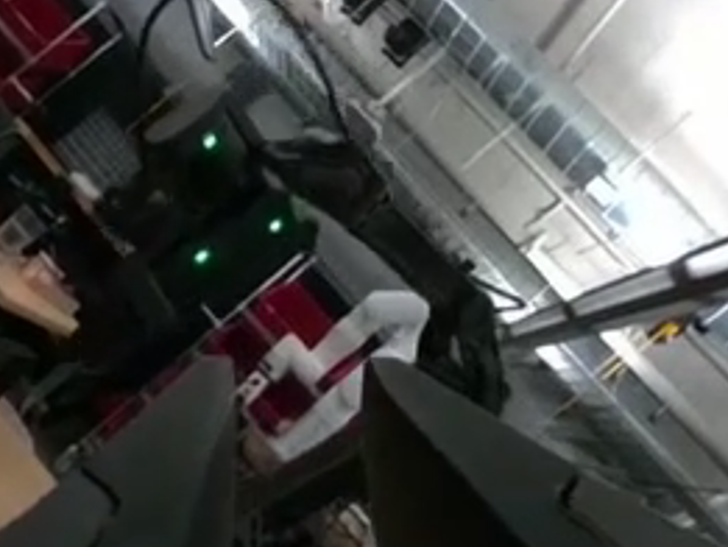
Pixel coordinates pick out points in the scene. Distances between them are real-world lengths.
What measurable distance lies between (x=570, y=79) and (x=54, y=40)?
2.556 m

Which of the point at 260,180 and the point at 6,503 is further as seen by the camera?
the point at 260,180

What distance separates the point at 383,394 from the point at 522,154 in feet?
14.736

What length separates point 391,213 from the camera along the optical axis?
0.722m

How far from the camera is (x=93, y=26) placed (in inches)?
181.36

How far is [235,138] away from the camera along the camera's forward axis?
2.110 ft

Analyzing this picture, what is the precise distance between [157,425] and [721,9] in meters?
3.386

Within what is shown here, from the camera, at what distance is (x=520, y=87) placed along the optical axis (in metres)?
3.943

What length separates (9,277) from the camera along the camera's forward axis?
2.096 meters

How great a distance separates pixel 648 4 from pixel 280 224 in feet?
9.974

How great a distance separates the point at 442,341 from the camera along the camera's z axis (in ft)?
2.640

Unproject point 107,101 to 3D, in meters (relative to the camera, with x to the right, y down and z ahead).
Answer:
(-1.362, -0.909, 4.619)

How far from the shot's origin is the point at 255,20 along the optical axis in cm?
484.9

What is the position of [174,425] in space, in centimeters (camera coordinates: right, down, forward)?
(-1.8, 1.4, 8.3)

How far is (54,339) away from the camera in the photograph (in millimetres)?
2336

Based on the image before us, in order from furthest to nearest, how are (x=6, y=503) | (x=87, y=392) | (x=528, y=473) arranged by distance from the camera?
1. (x=87, y=392)
2. (x=6, y=503)
3. (x=528, y=473)

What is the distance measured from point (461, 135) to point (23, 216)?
284.1cm

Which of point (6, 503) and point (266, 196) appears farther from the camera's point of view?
point (266, 196)

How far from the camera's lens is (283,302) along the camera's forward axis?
433.1cm

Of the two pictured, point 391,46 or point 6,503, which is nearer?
point 6,503

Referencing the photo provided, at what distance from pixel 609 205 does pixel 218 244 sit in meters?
3.563

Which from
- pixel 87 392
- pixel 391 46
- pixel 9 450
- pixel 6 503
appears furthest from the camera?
pixel 391 46

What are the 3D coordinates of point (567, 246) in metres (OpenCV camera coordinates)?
(0.977, -0.135, 4.669)
